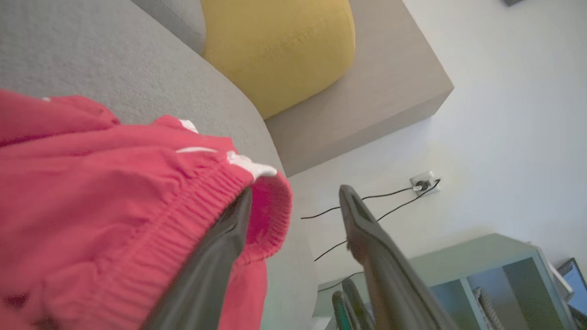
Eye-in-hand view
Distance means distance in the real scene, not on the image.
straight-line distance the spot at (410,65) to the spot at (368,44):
0.152 meters
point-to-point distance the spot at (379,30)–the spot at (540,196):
0.806 meters
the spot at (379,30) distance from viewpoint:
0.710 meters
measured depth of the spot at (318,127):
0.759 meters
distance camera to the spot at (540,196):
0.749 meters
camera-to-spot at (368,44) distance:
0.717 meters
